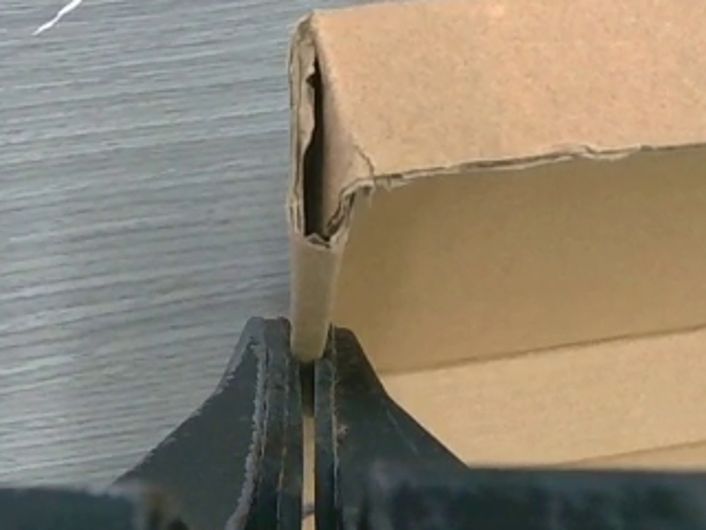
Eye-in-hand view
**Question:** Pixel (337,341) or pixel (610,449), which one's closer?
**Answer:** Pixel (337,341)

**Question:** How far back from the lens is pixel (238,214)?
**Answer:** 24.3 cm

**Question:** Which is closer to the camera if you compare pixel (524,225) and pixel (410,95)?
**Answer:** Pixel (410,95)

**Question:** What is the depth value of pixel (124,447)?
**Answer:** 22.1 cm

**Question:** How far from the camera would you say pixel (75,84) is?
**Answer:** 25.3 cm

